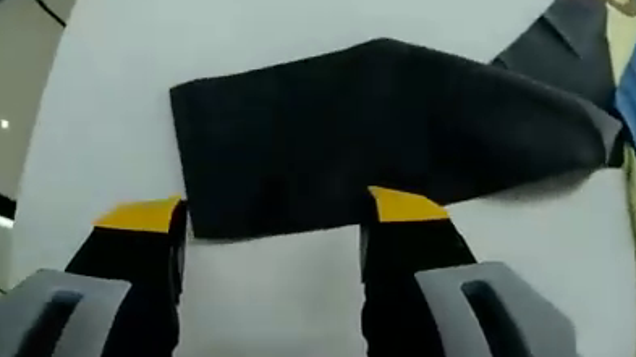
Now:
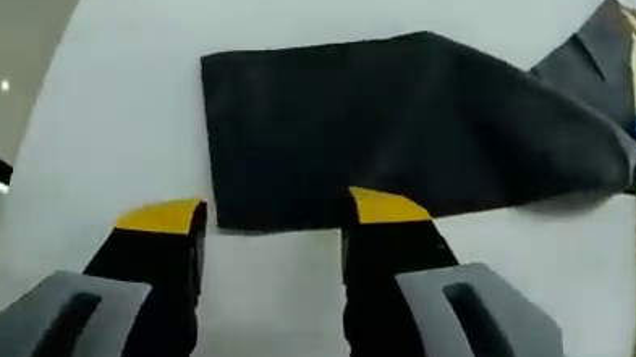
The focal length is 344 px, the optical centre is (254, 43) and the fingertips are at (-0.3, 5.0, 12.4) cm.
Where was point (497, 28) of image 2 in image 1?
[462, 21]
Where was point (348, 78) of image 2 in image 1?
[310, 92]
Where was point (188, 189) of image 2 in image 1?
[166, 194]
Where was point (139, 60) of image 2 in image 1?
[122, 96]
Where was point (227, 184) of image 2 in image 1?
[201, 200]
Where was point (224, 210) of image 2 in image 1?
[201, 221]
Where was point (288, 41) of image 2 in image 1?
[251, 64]
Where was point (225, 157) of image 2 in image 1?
[197, 177]
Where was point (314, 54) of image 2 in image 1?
[275, 73]
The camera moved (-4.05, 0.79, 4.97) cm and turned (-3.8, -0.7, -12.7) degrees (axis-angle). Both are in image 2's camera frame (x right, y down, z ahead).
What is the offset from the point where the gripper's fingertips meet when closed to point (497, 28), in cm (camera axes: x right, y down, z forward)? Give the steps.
Match in image 1: (462, 21)
Lens distortion: too large to triangulate
Estimated depth ≈ 19.2 cm
Right of the camera ≈ 16.6 cm
Down from the camera ≈ -1.1 cm
From the fingertips = (right, down, depth) − fingertips = (16.6, -1.1, 19.2) − (-0.3, 5.0, 12.4) = (16.9, -6.1, 6.8) cm
Is that point where the fingertips would close? no
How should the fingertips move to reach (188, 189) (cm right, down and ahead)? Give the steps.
Match in image 1: (166, 194)
Lens distortion: too large to triangulate
Estimated depth ≈ 13.5 cm
Right of the camera ≈ -2.8 cm
Down from the camera ≈ 6.2 cm
From the fingertips = (right, down, depth) − fingertips = (-2.8, 6.2, 13.5) − (-0.3, 5.0, 12.4) = (-2.5, 1.2, 1.1) cm
Is that point where the fingertips would close? maybe
